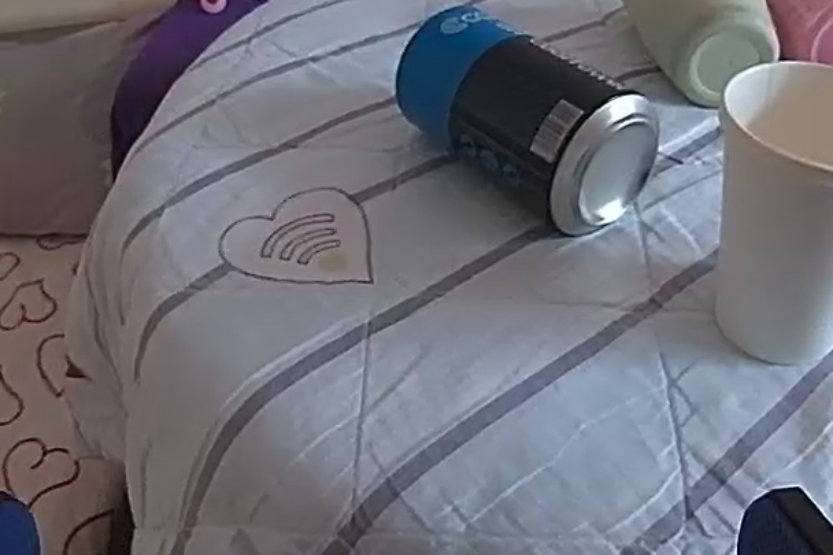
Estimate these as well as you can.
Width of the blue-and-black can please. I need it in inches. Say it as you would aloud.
Two inches.
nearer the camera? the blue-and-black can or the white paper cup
The white paper cup.
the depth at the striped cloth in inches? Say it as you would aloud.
Eleven inches.
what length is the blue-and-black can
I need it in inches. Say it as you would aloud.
Five inches.
